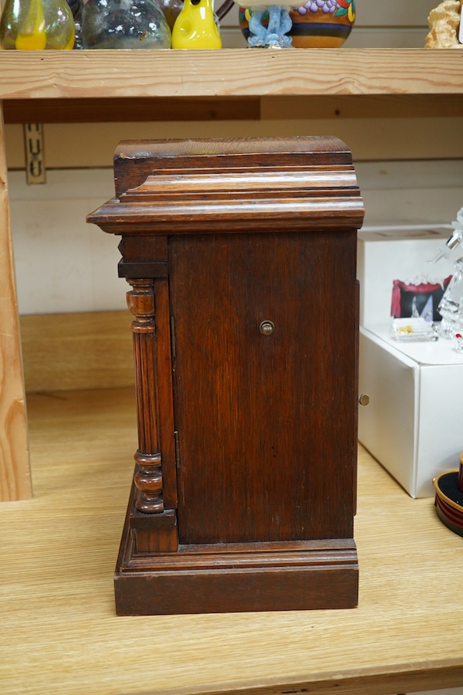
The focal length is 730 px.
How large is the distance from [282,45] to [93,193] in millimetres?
587

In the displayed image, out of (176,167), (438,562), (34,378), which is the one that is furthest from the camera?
(34,378)

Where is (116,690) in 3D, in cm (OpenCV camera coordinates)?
(-11, 32, 67)

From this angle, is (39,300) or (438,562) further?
(39,300)

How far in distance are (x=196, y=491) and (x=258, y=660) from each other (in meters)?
0.18

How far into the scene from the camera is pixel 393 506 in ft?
3.33

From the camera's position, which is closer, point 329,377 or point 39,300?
point 329,377

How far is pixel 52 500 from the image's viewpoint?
1.06m

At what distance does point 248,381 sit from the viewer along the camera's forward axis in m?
0.77

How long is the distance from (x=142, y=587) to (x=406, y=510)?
40cm

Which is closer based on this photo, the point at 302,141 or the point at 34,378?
the point at 302,141

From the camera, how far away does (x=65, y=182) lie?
1458 millimetres

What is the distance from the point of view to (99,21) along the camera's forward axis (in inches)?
38.4

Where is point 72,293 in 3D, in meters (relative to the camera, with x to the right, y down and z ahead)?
(-0.33, -0.11, 1.50)

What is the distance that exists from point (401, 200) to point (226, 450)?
92 cm

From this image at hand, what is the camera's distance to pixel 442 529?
3.14 feet

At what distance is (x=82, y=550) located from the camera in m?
0.93

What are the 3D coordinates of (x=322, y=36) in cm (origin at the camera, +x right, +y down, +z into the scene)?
(13, -45, 105)

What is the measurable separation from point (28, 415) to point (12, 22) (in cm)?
72

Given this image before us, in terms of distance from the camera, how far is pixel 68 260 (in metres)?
1.49

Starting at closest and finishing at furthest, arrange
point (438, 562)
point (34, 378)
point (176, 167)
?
point (176, 167) < point (438, 562) < point (34, 378)

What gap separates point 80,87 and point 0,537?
22.9 inches

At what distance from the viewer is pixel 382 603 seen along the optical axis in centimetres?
80
